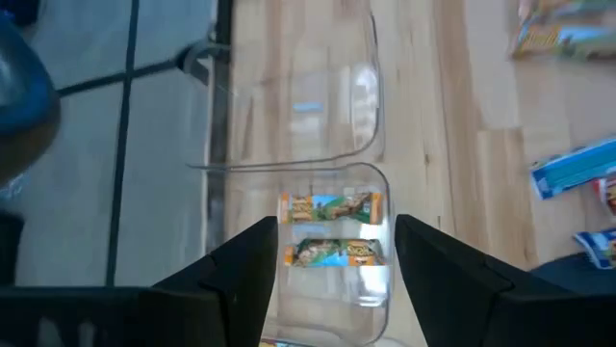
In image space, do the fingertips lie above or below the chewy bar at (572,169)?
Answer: Below
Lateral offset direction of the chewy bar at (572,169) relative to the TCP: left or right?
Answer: Right
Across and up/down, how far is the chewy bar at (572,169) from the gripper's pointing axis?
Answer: 25.9 cm right, 4.5 cm down
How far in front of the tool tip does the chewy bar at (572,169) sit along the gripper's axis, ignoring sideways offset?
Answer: 20.5 cm
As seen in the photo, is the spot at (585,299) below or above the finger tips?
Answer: Below
